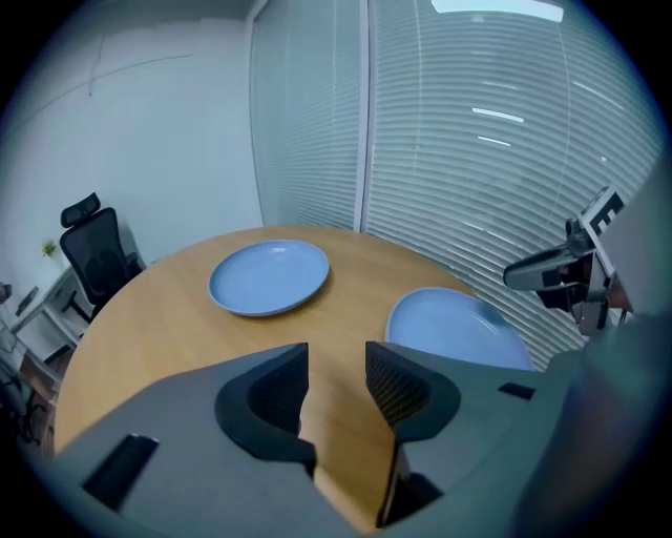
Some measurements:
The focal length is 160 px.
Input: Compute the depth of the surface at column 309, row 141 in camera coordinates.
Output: 65.2 cm
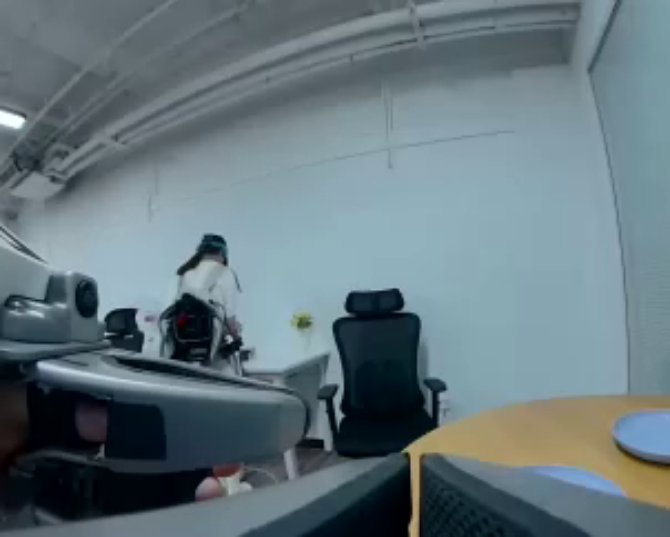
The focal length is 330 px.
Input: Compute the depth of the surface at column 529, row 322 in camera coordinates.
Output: 193.3 cm
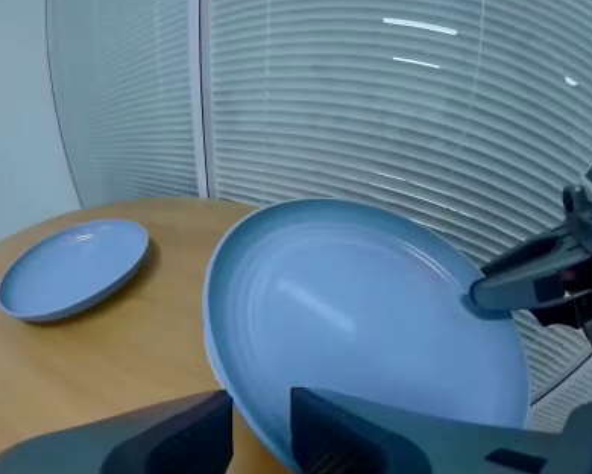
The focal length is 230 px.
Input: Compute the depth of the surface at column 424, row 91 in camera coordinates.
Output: 37.7 cm
